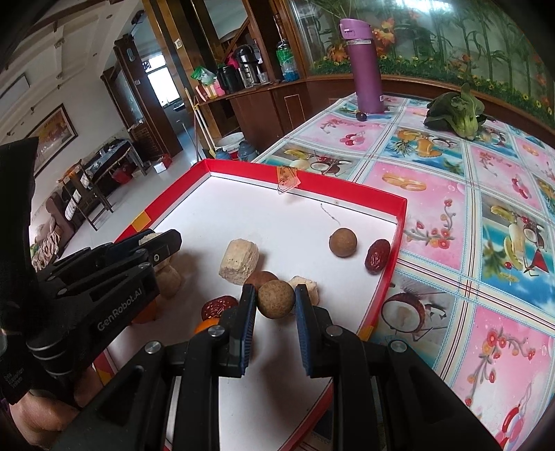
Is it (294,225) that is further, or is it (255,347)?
(294,225)

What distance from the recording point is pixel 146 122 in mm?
2761

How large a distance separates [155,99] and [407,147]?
12.201 feet

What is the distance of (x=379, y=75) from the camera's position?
12.47 inches

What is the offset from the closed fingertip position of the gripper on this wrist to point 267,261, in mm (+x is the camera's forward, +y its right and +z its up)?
(45, -7, 14)

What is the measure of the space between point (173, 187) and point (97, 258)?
0.151m

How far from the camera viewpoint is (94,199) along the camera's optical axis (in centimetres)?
265.6

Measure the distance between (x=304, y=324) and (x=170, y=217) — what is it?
231mm

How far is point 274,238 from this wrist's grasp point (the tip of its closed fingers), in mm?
70

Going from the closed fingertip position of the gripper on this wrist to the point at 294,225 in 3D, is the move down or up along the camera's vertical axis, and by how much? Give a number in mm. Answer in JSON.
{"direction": "up", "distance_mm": 45}

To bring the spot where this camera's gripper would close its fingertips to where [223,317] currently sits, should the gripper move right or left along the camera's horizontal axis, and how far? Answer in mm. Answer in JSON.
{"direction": "left", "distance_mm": 24}

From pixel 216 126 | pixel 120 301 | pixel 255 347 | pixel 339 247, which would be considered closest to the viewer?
pixel 120 301

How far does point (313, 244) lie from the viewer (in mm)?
176

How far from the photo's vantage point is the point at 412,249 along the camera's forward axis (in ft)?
0.494

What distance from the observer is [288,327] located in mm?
132

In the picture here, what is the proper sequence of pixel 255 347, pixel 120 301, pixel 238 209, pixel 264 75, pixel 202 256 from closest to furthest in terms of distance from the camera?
1. pixel 120 301
2. pixel 255 347
3. pixel 202 256
4. pixel 238 209
5. pixel 264 75

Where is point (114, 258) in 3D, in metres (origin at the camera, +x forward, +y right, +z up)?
(0.135, -0.128, -0.019)

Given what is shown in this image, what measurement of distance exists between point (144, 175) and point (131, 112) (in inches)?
64.18

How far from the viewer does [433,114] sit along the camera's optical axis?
0.253 meters

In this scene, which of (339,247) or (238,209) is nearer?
(339,247)

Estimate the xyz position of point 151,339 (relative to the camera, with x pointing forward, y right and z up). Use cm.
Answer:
(14.2, -10.4, -8.8)

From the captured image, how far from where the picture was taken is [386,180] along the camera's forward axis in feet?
0.707

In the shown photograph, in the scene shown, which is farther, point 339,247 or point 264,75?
point 264,75

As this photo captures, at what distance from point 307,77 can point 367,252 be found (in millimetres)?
1420

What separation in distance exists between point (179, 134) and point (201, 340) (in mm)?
4258

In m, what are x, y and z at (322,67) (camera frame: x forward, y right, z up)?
(1.030, 0.304, 1.063)

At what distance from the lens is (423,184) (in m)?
0.194
